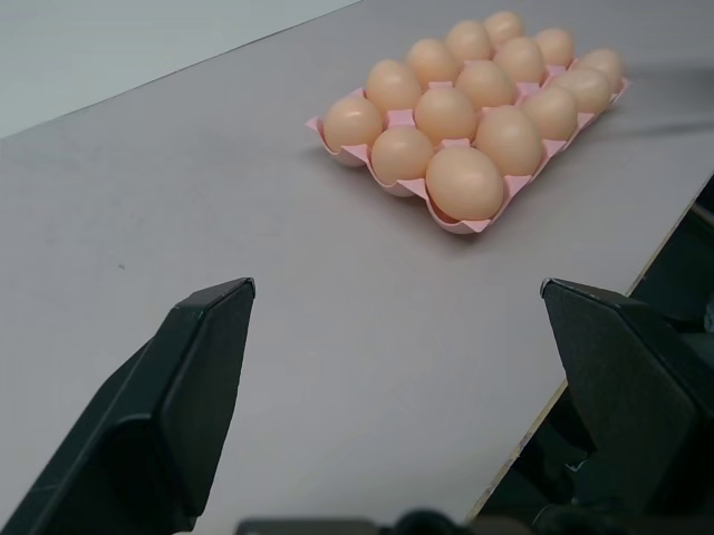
The z-distance from the camera to the carton at (479, 223) is 9.3 inches.
The z-distance from the camera to the spot at (376, 479) is 7.1 inches.
The z-distance from the camera to the spot at (659, 328) is 2.9 inches.
The z-distance from the camera to the spot at (238, 139) is 12.3 inches.
The z-distance from the camera to the spot at (611, 83) is 12.6 inches.
The z-distance from the camera to the spot at (221, 217) is 10.4 inches.
